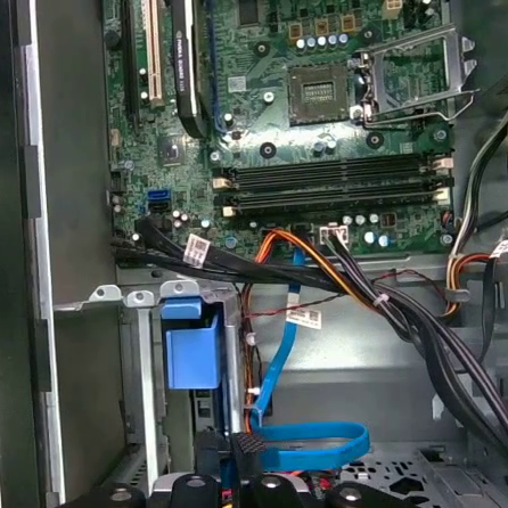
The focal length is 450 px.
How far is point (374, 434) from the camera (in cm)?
34.1
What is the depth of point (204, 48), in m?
0.288
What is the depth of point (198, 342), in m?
0.198
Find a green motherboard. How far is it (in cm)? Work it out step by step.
Position in the image: (286, 156)
Opposite edges: (111, 128), (450, 128)
Size in pixels = 450 - 111 = 339 px
Actual size ≈ 24.7 cm
Depth = focal length × actual size / size in pixels = 450 × 24.7 / 339 = 32.8 cm
